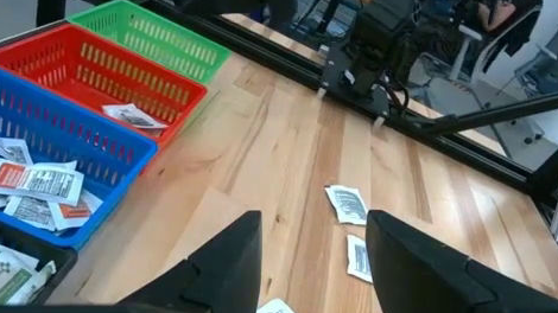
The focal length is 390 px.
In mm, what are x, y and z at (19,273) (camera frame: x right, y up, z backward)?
(-137, -62, -201)

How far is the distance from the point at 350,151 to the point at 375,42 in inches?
6.97

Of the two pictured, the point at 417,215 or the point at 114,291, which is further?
the point at 417,215

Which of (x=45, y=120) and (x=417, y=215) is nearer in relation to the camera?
(x=45, y=120)

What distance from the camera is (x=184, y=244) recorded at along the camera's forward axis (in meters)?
0.306

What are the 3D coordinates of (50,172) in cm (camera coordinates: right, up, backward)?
(-16.9, -1.2, -28.3)

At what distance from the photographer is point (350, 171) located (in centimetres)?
49.1

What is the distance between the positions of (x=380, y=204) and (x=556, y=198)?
382 millimetres

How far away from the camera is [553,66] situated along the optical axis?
3510mm

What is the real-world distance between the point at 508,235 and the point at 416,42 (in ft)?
1.013

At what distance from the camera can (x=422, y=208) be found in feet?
1.607

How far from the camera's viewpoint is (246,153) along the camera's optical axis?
0.432m

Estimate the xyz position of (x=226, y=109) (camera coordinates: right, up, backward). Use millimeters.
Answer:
(-66, 59, -487)

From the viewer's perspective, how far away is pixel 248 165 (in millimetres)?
417

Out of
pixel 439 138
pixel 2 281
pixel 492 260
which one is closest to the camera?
pixel 2 281

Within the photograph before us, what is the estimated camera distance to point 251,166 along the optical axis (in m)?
0.417

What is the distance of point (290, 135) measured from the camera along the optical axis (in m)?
0.500

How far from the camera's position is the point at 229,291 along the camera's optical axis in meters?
0.067

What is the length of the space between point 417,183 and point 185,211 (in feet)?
1.120

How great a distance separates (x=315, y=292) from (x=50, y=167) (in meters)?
0.230

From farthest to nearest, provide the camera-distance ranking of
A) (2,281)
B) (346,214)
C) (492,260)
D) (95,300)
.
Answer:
(492,260) > (346,214) > (95,300) > (2,281)

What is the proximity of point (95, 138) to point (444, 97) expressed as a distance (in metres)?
3.603

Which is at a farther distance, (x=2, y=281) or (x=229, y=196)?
(x=229, y=196)
